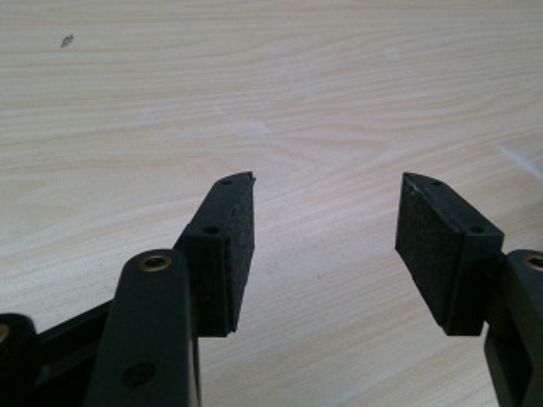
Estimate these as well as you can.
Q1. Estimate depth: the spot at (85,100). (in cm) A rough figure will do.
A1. 24 centimeters

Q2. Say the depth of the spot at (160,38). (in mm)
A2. 286 millimeters

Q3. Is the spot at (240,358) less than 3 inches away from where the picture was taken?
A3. No

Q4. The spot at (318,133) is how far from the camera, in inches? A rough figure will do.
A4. 10 inches

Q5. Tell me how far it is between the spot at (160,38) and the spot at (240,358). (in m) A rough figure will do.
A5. 0.24 meters

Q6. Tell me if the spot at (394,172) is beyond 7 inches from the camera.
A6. Yes

